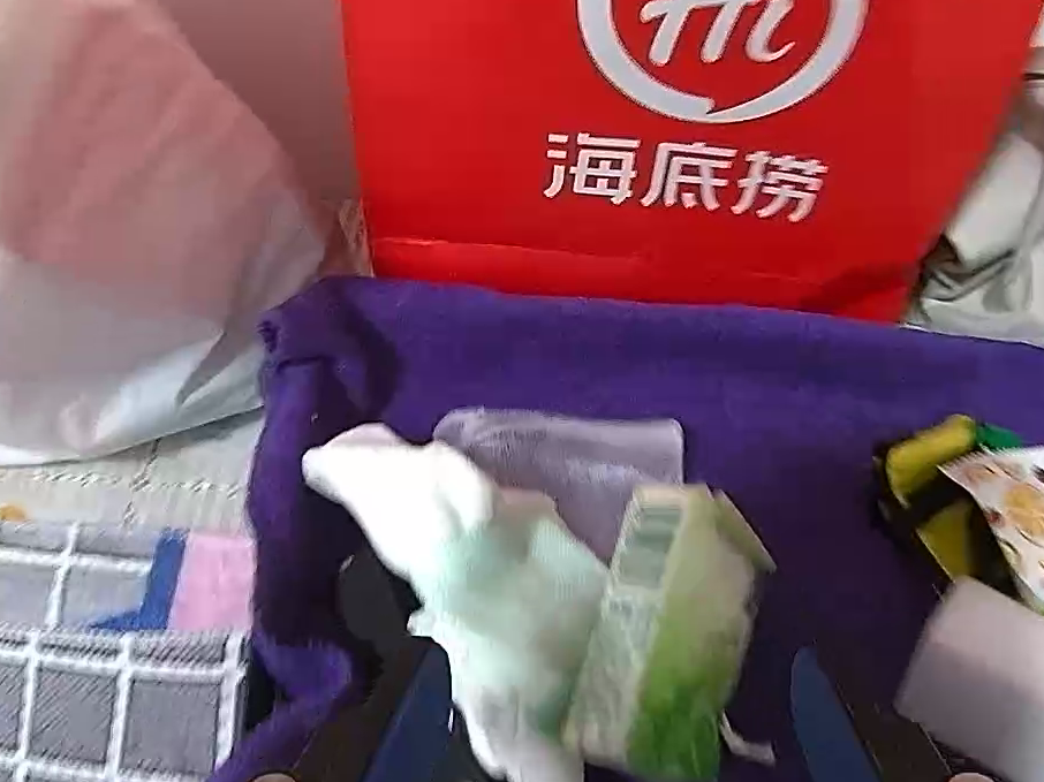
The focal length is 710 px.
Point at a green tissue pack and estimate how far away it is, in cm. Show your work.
Location: (667, 646)
Edge pixels: (633, 773), (714, 492)
Span in the image = sqrt((714 - 633)**2 + (773 - 492)**2) = 292 px
Real span ~ 7.5 cm
Distance from the camera = focal length * real span / span in the image = 710 * 7.5 / 292 = 18.2 cm
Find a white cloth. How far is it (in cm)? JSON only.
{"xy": [507, 589], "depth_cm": 18.8}
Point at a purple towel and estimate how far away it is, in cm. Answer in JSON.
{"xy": [783, 402], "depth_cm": 28.1}
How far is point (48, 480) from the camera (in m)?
0.212
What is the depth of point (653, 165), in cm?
22.0
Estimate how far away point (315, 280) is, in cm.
25.0
